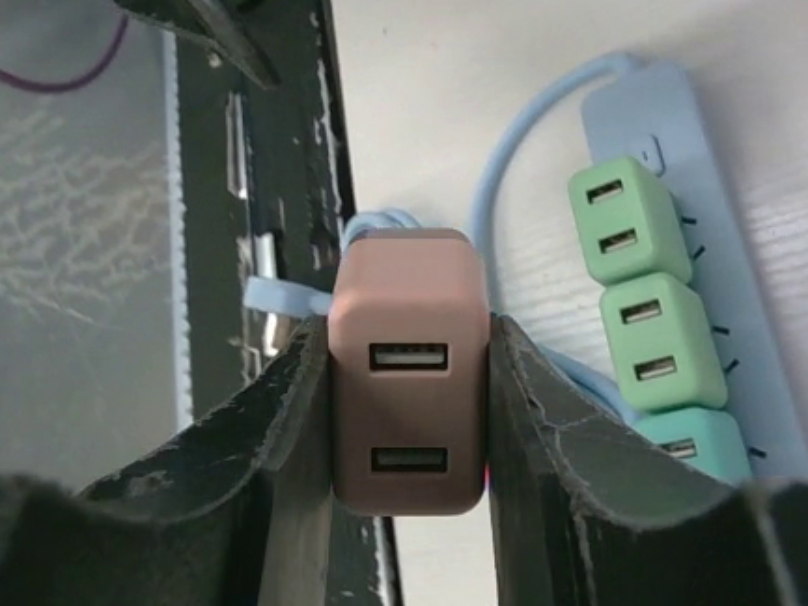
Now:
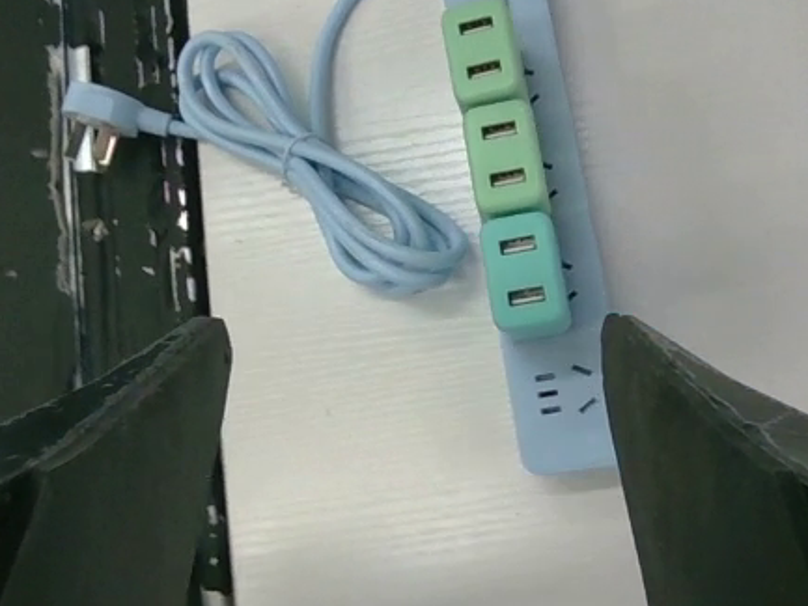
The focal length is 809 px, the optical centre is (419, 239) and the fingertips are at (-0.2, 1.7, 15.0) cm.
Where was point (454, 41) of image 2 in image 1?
[583, 211]
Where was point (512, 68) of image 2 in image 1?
[650, 233]
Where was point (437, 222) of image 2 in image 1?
[609, 397]
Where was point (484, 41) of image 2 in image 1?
[615, 208]
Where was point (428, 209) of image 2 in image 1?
[595, 379]
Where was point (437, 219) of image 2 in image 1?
[603, 390]
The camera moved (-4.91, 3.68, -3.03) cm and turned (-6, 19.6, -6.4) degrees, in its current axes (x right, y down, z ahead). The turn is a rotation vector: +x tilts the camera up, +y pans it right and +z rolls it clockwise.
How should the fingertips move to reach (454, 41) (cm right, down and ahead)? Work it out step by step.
Match in image 1: (583, 211)
Lens distortion: small
Without the rotation = (583, 211) rotated by (6, -19.6, 6.4) degrees = (311, 129)
Disparity in x = 311 - 454 = -143 px
Pixels from centre = 311 - 419 = -108 px
Depth = (focal length * move right - pixels from centre * move ahead) / disparity = (809 * (-4.91) - (-108) * (-3.03)) / (-143) = (-3972.19 - 327.24) / (-143) = -4299.43 / (-143) = 30.1 cm
Right of the camera = (x - centre x) * depth / focal length = (454 - 419) * 30.1 / 809 = 1.3 cm
Down from the camera = (y - centre y) * depth / focal length = (41 - 239) * 30.1 / 809 = -7.4 cm
Offset = (right, down, depth) - fingertips = (1.3, -7.4, 30.1) - (-0.2, 1.7, 15.0) = (1.5, -9.1, 15.1) cm
Would closing now pinch that exact spot? no
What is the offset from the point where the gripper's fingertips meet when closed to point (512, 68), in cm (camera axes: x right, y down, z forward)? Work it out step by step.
Match in image 1: (650, 233)
Lens distortion: small
Without the rotation = (650, 233) rotated by (6, -19.6, 6.4) degrees = (372, 159)
Disparity in x = 372 - 512 = -140 px
Pixels from centre = 372 - 419 = -47 px
Depth = (focal length * move right - pixels from centre * move ahead) / disparity = (809 * (-4.91) - (-47) * (-3.03)) / (-140) = (-3972.19 - 142.41) / (-140) = -4114.6 / (-140) = 29.4 cm
Right of the camera = (x - centre x) * depth / focal length = (512 - 419) * 29.4 / 809 = 3.4 cm
Down from the camera = (y - centre y) * depth / focal length = (68 - 239) * 29.4 / 809 = -6.2 cm
Offset = (right, down, depth) - fingertips = (3.4, -6.2, 29.4) - (-0.2, 1.7, 15.0) = (3.6, -7.9, 14.4) cm
Would closing now pinch that exact spot? no
